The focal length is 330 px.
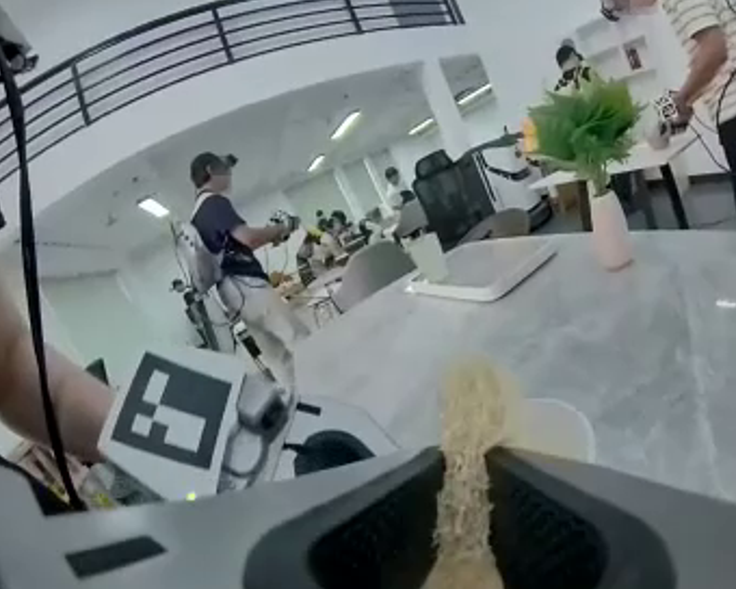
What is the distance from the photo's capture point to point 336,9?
3075 millimetres

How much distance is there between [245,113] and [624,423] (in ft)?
12.194

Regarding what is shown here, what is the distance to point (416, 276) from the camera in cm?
80.8

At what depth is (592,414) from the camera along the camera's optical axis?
0.237m

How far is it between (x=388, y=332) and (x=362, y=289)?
35.98 inches

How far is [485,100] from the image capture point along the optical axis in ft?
12.670

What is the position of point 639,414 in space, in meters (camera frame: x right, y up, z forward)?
(0.220, -0.107, 0.203)

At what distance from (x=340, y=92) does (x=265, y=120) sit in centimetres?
87.6

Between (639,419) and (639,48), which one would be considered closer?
(639,419)

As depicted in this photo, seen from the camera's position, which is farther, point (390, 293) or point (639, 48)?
point (639, 48)

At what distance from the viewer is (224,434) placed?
0.172m

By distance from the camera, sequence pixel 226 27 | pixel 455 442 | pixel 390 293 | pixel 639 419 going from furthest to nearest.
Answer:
pixel 226 27
pixel 390 293
pixel 639 419
pixel 455 442

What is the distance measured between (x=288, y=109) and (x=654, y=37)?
3.693m

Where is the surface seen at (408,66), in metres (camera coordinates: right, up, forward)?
(0.315, 2.614, 3.307)

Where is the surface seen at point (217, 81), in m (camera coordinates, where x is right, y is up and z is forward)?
(-1.524, 1.938, 2.810)

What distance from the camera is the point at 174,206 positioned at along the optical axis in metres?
4.233

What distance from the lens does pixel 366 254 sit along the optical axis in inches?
61.34

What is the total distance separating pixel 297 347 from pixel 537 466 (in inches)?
31.55

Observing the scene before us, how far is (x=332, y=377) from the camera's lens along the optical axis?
23.54 inches

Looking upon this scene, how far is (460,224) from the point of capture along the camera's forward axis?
98.14 inches

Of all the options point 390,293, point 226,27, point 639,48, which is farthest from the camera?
point 226,27

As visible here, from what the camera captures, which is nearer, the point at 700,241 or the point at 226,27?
the point at 700,241

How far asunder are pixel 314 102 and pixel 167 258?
2745 mm
